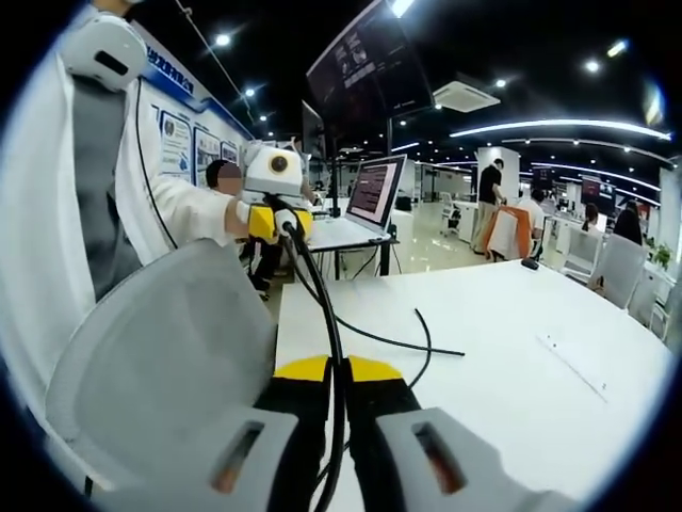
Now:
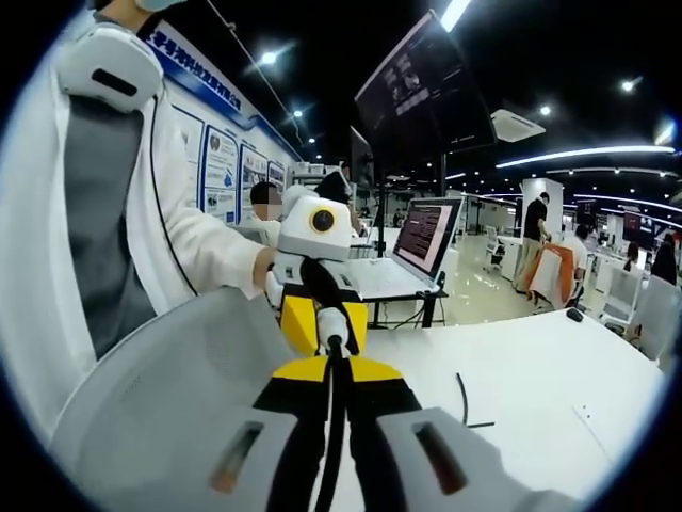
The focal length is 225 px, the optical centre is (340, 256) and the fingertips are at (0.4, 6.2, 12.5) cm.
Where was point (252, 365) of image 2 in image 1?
[226, 313]
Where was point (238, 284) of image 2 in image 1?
[211, 233]
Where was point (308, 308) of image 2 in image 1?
[268, 212]
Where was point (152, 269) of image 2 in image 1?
[138, 226]
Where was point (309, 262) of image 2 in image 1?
[269, 197]
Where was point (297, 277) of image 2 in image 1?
[261, 201]
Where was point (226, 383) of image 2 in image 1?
[205, 333]
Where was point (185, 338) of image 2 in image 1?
[168, 287]
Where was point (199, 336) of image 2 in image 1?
[180, 285]
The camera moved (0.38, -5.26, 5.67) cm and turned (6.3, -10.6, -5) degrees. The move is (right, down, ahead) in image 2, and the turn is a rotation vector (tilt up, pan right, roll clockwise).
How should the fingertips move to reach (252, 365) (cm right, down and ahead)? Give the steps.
Same point in image 1: (226, 313)
Lens distortion: too large to triangulate
Estimated depth ≈ 30.4 cm
Right of the camera ≈ -13.9 cm
Down from the camera ≈ 17.0 cm
From the fingertips = (right, down, depth) - fingertips = (-13.9, 17.0, 30.4) - (0.4, 6.2, 12.5) = (-14.3, 10.8, 17.9) cm
Between the fingers? no
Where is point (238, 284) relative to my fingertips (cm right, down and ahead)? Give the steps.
Same point in image 1: (211, 233)
Lens distortion: too large to triangulate
Estimated depth ≈ 31.1 cm
Right of the camera ≈ -15.3 cm
Down from the camera ≈ 4.1 cm
From the fingertips = (right, down, depth) - fingertips = (-15.3, 4.1, 31.1) - (0.4, 6.2, 12.5) = (-15.7, -2.1, 18.6) cm
Between the fingers? no
